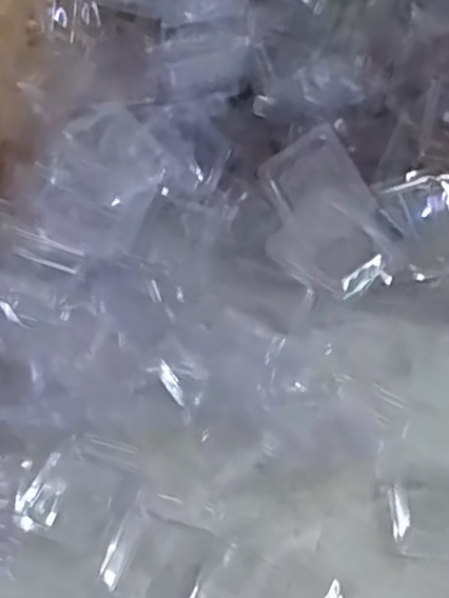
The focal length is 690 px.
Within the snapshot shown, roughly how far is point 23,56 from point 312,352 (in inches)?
14.51

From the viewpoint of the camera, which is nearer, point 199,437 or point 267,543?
point 267,543

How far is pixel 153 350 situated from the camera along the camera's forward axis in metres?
0.550

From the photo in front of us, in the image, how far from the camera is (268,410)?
529 millimetres

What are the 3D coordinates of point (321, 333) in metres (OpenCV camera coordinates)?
(0.080, 0.030, 0.594)

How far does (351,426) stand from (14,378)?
257 millimetres

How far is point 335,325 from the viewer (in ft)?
1.968

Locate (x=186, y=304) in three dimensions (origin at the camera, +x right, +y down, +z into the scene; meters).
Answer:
(-0.033, 0.006, 0.581)

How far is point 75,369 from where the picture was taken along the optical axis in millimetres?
525

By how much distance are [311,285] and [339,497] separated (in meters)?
0.212

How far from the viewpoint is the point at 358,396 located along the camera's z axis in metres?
0.542

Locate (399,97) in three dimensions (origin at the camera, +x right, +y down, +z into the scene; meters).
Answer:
(0.180, -0.209, 0.763)

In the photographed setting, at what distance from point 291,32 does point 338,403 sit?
37.7 centimetres

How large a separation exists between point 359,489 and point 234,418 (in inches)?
4.04

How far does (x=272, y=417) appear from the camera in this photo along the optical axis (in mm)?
525

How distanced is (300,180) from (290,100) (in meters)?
0.109

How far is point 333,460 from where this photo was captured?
1.633 ft

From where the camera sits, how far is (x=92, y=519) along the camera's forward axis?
0.463m

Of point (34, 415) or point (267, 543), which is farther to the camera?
point (34, 415)

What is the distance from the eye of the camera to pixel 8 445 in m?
0.496
